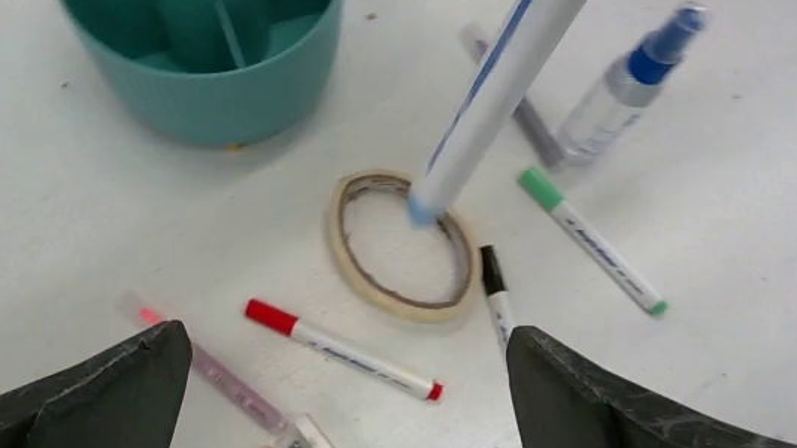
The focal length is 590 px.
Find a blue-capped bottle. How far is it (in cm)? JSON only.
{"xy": [618, 100], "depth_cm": 32.1}
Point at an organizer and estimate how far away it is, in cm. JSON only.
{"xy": [206, 18], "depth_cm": 30.1}
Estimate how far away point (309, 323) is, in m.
0.339
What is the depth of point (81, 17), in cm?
29.5
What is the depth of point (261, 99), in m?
0.312
